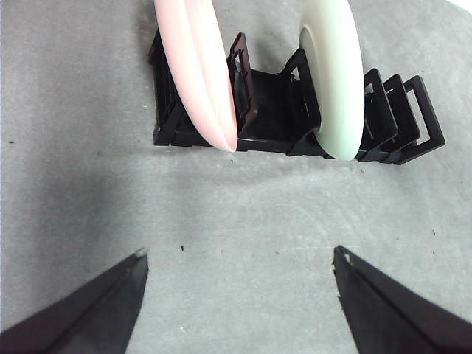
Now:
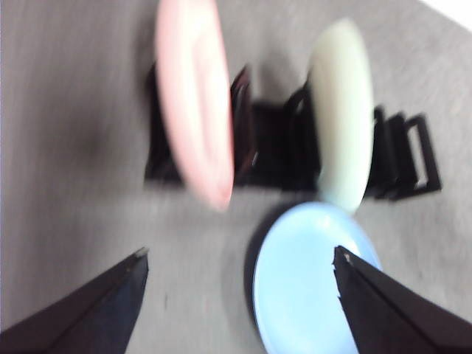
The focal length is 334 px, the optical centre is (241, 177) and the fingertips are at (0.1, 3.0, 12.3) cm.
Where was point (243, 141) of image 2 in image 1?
[243, 103]
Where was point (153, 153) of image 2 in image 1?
[160, 115]
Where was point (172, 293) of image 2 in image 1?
[187, 244]
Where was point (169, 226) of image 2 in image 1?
[181, 184]
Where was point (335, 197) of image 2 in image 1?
[335, 148]
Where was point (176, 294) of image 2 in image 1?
[192, 244]
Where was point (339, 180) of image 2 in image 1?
[336, 129]
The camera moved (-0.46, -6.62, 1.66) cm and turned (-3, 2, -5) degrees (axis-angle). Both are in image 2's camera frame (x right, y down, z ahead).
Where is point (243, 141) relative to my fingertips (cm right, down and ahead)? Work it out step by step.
In image 1: (243, 103)
Lens distortion: small
Corrected for the turn = (243, 103) rotated by (3, -2, 5) degrees = (239, 84)
Disparity in y = 84 − 141 = -57 px
Pixels from centre = 84 − 177 = -93 px
Depth = (focal length × move down − pixels from centre × move ahead) / disparity = (334 × (-6.62) − (-93) × 1.66) / (-57) = (-2211.08 − (-154.38)) / (-57) = -2056.7 / (-57) = 36.1 cm
Right of the camera = (x − centre x) × depth / focal length = (243 − 241) × 36.1 / 334 = 0.2 cm
Down from the camera = (y − centre y) × depth / focal length = (141 − 177) × 36.1 / 334 = -3.9 cm
Offset = (right, down, depth) − fingertips = (0.2, -3.9, 36.1) − (0.1, 3.0, 12.3) = (0.1, -6.9, 23.8) cm
Would the fingertips close on that exact spot? no
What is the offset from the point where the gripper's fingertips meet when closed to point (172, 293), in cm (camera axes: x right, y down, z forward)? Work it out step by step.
In image 1: (187, 244)
Lens distortion: small
Corrected for the turn = (187, 244) rotated by (3, -2, 5) degrees = (171, 221)
Disparity in y = 221 − 293 = -72 px
Pixels from centre = 221 − 177 = 44 px
Depth = (focal length × move down − pixels from centre × move ahead) / disparity = (334 × (-6.62) − 44 × 1.66) / (-72) = (-2211.08 − 73.04) / (-72) = -2284.12 / (-72) = 31.7 cm
Right of the camera = (x − centre x) × depth / focal length = (172 − 241) × 31.7 / 334 = -6.5 cm
Down from the camera = (y − centre y) × depth / focal length = (293 − 177) × 31.7 / 334 = 11.0 cm
Offset = (right, down, depth) − fingertips = (-6.5, 11.0, 31.7) − (0.1, 3.0, 12.3) = (-6.6, 8.0, 19.4) cm
Would the fingertips close on that exact spot? no
